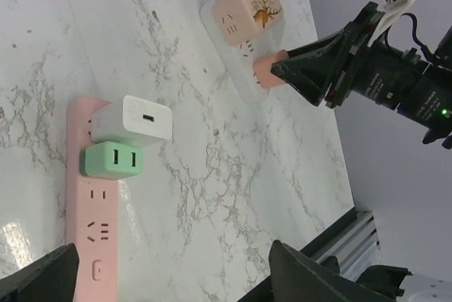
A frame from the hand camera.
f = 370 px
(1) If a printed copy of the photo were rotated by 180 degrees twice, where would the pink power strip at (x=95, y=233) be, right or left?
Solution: left
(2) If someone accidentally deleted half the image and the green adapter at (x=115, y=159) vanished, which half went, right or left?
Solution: left
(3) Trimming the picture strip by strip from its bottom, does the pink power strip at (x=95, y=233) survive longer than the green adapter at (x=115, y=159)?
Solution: no
